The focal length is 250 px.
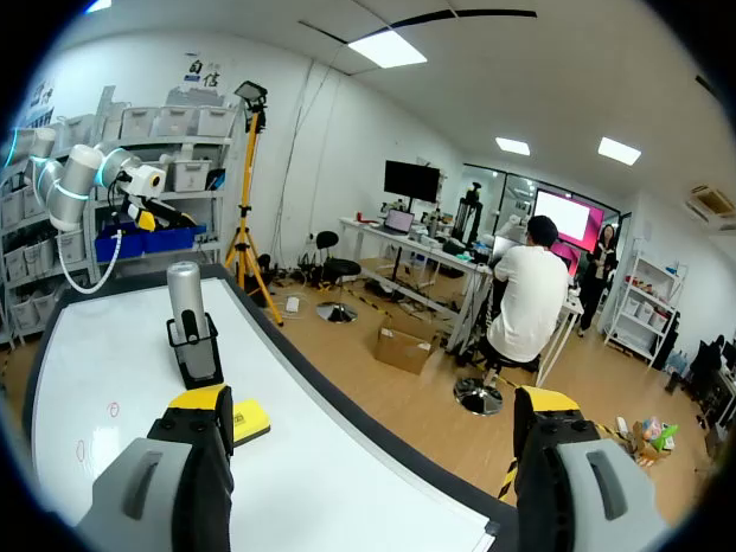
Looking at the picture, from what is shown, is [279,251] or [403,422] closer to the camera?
[403,422]

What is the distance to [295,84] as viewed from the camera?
2.118 m

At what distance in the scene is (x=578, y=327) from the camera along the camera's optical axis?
284.2 centimetres

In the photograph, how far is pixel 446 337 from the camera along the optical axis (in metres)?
2.139

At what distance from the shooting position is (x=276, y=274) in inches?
105.07

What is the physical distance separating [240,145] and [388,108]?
2324 millimetres

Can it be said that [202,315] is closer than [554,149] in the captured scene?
Yes

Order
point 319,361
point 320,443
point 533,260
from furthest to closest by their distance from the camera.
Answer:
point 319,361 > point 533,260 > point 320,443

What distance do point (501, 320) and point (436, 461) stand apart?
0.802 m

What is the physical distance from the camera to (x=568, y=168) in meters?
3.349

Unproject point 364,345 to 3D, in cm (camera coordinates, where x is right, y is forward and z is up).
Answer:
(-2.8, 184.0, -52.3)

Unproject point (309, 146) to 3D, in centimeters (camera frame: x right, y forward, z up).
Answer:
(-68.0, 258.3, 151.2)

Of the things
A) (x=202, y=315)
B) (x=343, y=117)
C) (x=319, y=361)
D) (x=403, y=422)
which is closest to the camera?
(x=202, y=315)

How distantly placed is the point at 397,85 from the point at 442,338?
3.230m

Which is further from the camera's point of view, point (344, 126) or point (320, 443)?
point (344, 126)

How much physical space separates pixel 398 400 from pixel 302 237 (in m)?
2.229

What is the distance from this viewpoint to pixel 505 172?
4.715 meters

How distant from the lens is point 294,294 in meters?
2.413

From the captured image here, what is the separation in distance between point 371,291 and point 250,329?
2.355 meters

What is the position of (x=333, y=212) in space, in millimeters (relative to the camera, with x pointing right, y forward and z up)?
(-448, 3168, 826)

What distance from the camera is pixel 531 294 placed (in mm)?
1065

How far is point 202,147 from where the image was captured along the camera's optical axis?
5.179 feet

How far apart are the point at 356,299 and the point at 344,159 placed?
1.804 m
